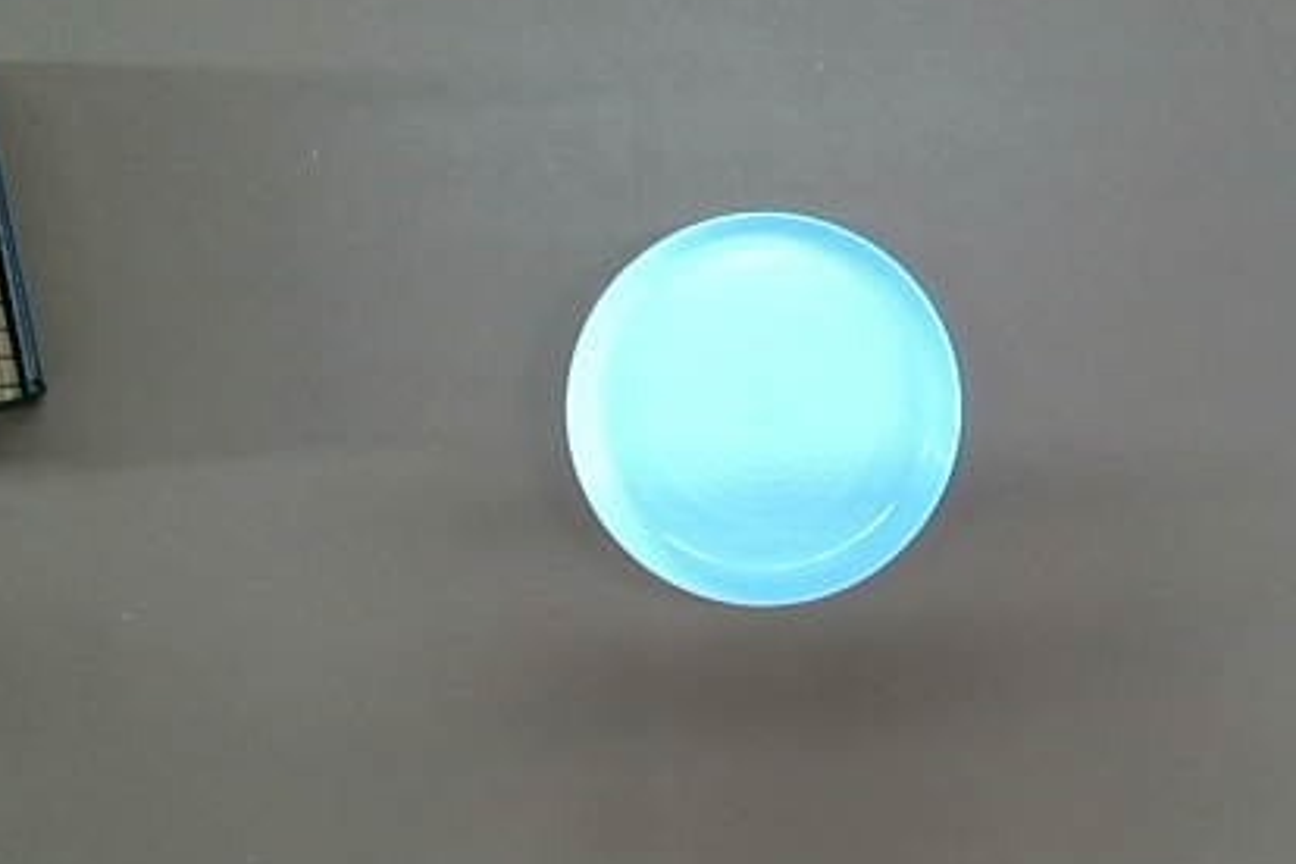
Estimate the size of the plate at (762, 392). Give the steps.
True size ≈ 18.4 cm
Edges: (763, 214), (763, 605)
Size in pixels = 605 − 214 = 391 px
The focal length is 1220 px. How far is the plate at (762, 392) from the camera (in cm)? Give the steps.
Distance = focal length × true size / size in pixels = 1220 × 18.4 / 391 = 57.4 cm
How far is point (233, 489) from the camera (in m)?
0.584
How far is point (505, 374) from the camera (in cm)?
57.8
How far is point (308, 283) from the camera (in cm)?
56.7
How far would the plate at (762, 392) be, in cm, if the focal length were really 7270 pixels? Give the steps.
Distance = focal length × true size / size in pixels = 7270 × 18.4 / 391 = 342.1 cm
